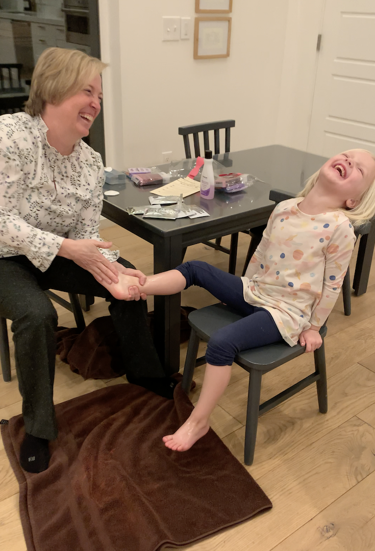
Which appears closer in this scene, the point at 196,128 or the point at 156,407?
the point at 156,407

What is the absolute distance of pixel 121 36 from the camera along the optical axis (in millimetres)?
2900

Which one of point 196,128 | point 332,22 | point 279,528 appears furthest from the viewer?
point 332,22

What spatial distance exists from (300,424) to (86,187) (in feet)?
3.78

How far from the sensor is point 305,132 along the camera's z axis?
4156 mm

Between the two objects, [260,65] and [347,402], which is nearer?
[347,402]

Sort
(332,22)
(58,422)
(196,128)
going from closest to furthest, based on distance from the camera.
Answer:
(58,422)
(196,128)
(332,22)

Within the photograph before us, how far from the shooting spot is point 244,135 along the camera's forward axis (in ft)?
12.9

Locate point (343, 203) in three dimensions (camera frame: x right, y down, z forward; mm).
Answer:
(506, -232, 1539)

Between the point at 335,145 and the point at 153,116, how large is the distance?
1.66 m

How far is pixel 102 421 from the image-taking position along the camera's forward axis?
5.46 feet

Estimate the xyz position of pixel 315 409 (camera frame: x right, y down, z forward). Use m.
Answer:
(0.48, 0.51, 1.80)

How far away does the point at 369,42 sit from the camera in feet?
11.6

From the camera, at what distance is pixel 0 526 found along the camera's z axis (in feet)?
4.40

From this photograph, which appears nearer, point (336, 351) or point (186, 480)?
point (186, 480)

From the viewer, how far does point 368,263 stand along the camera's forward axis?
98.0 inches

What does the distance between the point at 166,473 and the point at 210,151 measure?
1.14m

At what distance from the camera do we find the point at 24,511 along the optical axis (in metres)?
1.36

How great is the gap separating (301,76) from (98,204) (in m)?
2.95

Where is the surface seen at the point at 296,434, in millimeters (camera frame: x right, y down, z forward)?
(386, 566, 1688)

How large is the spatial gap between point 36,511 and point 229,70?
3.24m

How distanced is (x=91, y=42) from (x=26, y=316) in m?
2.16

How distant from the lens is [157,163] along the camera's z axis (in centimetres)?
345
